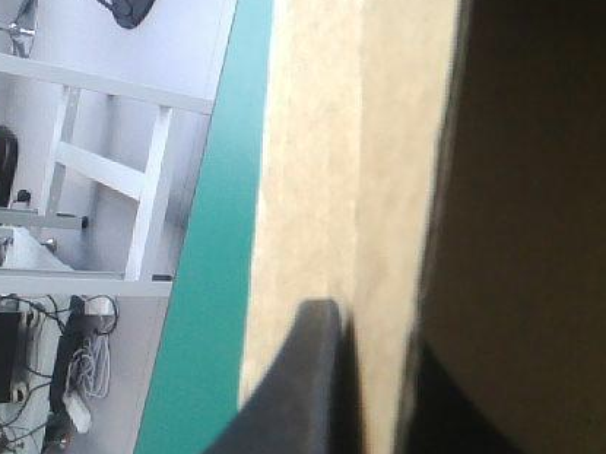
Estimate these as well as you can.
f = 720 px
the point at (343,412) camera distance:
96 mm
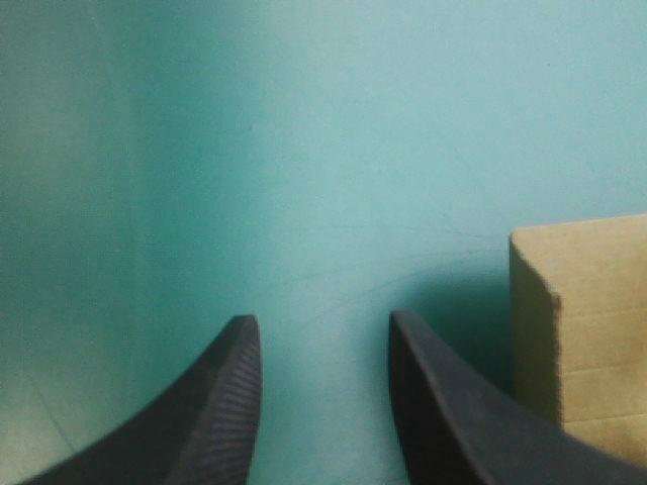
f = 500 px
the point at (24,141) camera distance:
311 mm
